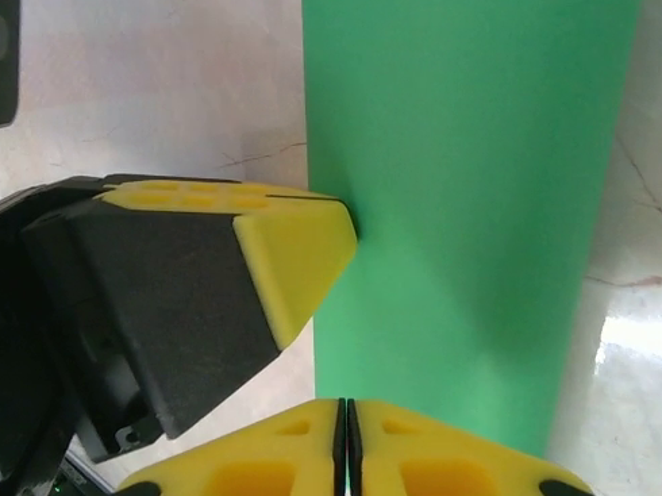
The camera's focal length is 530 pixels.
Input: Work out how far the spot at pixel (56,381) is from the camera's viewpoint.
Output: 4.9 inches or so.
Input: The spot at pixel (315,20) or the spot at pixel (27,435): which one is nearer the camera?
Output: The spot at pixel (27,435) is nearer.
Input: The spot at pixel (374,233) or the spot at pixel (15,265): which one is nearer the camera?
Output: The closer one is the spot at pixel (15,265).
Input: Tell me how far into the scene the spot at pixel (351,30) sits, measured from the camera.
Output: Looks like 5.1 inches.
